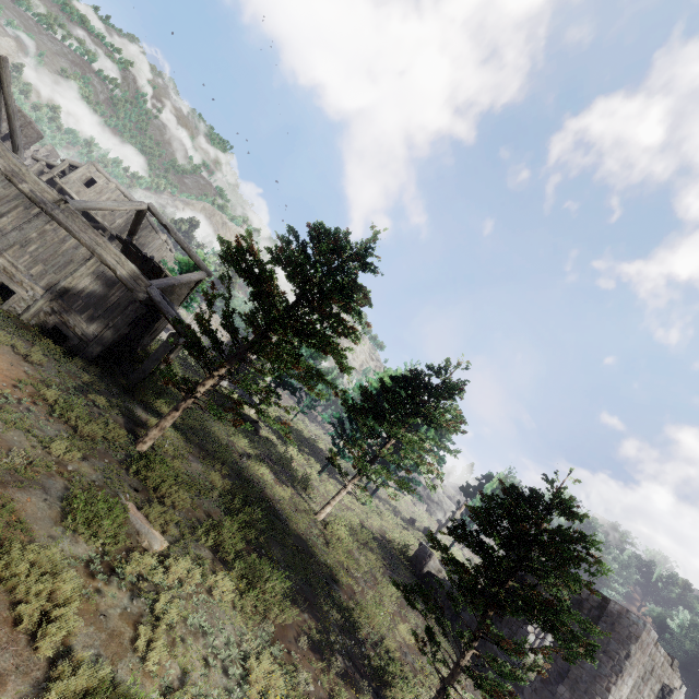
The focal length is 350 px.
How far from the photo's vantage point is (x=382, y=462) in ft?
98.0

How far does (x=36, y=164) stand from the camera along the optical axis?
99.2 feet

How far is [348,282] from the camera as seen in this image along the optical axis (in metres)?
12.7

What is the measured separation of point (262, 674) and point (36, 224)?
56.0 ft

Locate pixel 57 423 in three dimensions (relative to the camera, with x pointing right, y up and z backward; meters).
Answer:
(-7.79, -1.97, -9.32)

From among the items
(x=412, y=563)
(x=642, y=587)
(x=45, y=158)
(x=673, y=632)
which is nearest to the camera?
(x=412, y=563)

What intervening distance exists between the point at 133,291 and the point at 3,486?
1041 cm

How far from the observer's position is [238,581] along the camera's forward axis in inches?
351

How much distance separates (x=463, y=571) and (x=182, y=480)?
346 inches

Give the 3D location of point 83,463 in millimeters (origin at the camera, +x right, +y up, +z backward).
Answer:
(-6432, -2760, -8453)

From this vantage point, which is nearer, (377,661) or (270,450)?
(377,661)

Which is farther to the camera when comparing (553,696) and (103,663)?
(553,696)

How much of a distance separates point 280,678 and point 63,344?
14010mm

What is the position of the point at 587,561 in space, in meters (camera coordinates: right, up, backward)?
(6.16, -5.51, -9.06)

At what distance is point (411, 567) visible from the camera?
21.3 m

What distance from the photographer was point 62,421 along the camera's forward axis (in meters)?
9.57

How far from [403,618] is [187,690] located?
449 inches

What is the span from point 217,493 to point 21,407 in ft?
20.4

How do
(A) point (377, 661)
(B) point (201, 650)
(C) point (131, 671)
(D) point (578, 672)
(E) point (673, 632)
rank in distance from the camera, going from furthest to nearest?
(E) point (673, 632) → (D) point (578, 672) → (A) point (377, 661) → (B) point (201, 650) → (C) point (131, 671)

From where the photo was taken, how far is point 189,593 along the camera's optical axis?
745 centimetres

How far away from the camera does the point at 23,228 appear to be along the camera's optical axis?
13.6 m

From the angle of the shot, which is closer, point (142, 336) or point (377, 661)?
point (377, 661)

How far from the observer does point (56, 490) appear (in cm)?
705
